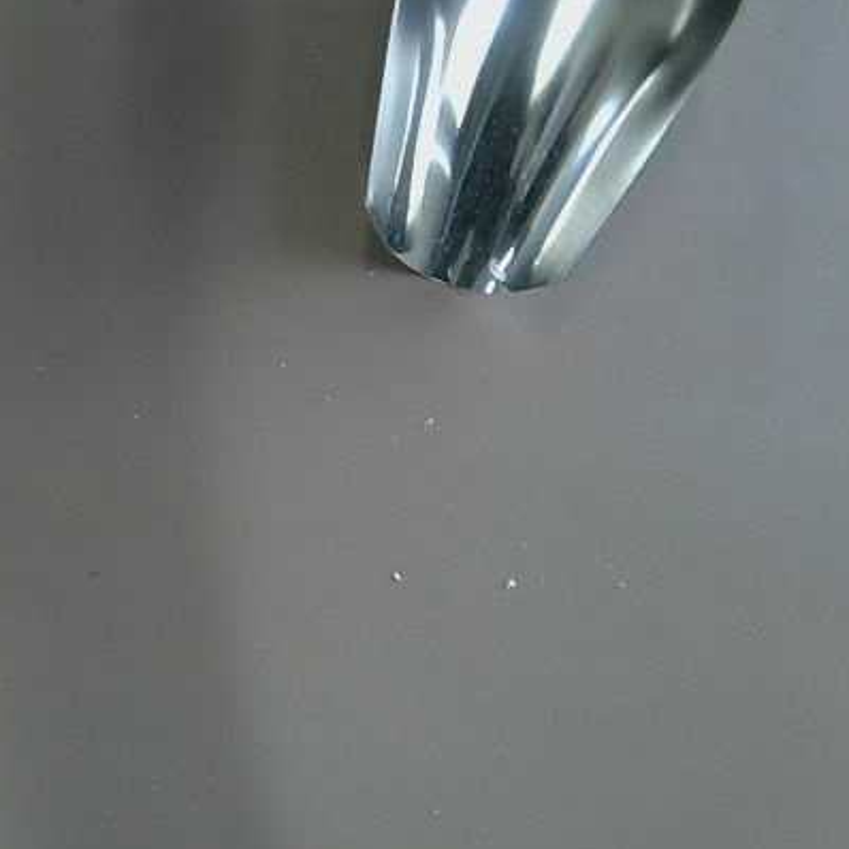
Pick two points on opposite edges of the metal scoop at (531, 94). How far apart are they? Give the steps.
Real size ≈ 8.9 cm
Endpoints: (382, 70), (672, 117)
Size in pixels = √((672 − 382)² + (117 − 70)²) = 294 px
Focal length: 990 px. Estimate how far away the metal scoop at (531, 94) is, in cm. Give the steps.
Depth = focal length × real size / size in pixels = 990 × 8.9 / 294 = 30.0 cm
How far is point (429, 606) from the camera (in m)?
0.35
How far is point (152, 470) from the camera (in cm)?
34.5
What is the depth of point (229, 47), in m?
0.33
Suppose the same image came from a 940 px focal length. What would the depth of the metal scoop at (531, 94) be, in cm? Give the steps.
Depth = focal length × real size / size in pixels = 940 × 8.9 / 294 = 28.5 cm
